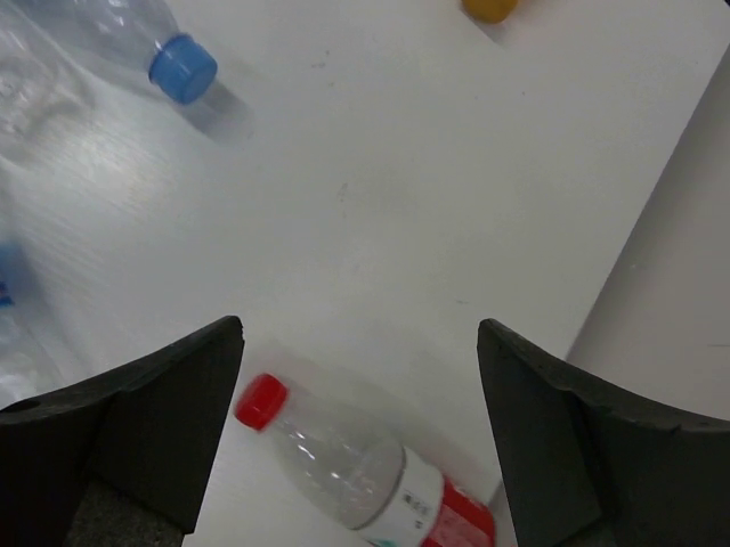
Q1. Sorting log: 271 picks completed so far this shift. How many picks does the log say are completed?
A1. 271 picks

Q2. I want to know how far the tabletop located at (399,205) is from the camera. (in centimeters)
A2. approximately 32.3 centimeters

Q3. How much more depth does the surface at (532,88) have than the surface at (243,503) (centimeters)?
A3. approximately 5.4 centimeters

Q4. What distance separates the surface at (157,511) from the surface at (532,88) (centimeters)?
A4. approximately 36.5 centimeters

Q5. how about the red-capped bottle located at (342,467), is it farther than 20 centimeters from the camera
True or false?
A5. true

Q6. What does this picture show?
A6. A wrist-camera view of a dark two-jaw gripper over a pale surface with several plastic bottles lying on it.

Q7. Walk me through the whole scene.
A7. Clear plastic bottles lie on a pale surface, one with a red cap and a red and white label near the bottom, and one with a blue cap at the upper left. More clear plastic items are cut off at the left edge, and a small yellow-orange object sits at the top. Two dark gripper jaws come in from the lower left and lower right.

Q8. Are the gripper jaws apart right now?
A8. Yes, they're apart.

